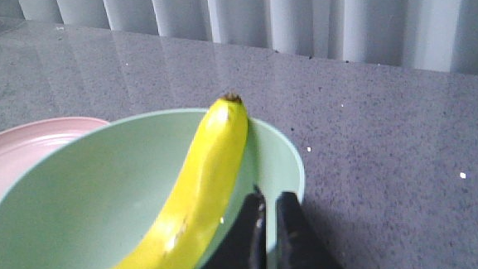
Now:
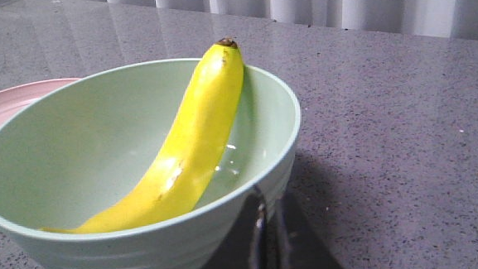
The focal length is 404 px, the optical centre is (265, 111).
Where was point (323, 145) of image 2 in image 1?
[326, 189]
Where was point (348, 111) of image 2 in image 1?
[350, 152]
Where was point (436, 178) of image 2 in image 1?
[439, 227]
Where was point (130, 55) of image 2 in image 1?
[133, 88]
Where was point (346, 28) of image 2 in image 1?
[347, 60]
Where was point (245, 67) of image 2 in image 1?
[249, 121]
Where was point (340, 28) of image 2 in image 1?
[341, 60]
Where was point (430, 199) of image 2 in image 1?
[433, 250]
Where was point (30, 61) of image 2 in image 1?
[34, 94]
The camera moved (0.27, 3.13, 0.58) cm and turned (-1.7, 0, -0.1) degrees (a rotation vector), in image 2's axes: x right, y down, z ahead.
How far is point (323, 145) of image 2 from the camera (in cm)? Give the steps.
Match in image 1: (326, 189)
Lens distortion: small
Without the rotation = (326, 189) rotated by (1.7, 0, 0.1) degrees = (326, 177)
Shift in y = 177 − 145 = 32 px
Pixels from centre = 177 − 111 = 66 px
Depth = (focal length × move down − pixels from centre × move ahead) ÷ shift = (404 × 3.13 − 66 × 0.58) ÷ 32 = (1264.52 − 38.28) ÷ 32 = 1226.24 ÷ 32 = 38.3 cm
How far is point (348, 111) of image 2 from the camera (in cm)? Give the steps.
Match in image 1: (350, 152)
Lens distortion: small
Without the rotation = (350, 152) rotated by (1.7, 0, 0.1) degrees = (350, 140)
Shift in y = 140 − 111 = 29 px
Pixels from centre = 140 − 111 = 29 px
Depth = (focal length × move down − pixels from centre × move ahead) ÷ shift = (404 × 3.13 − 29 × 0.58) ÷ 29 = (1264.52 − 16.82) ÷ 29 = 1247.7 ÷ 29 = 43.0 cm
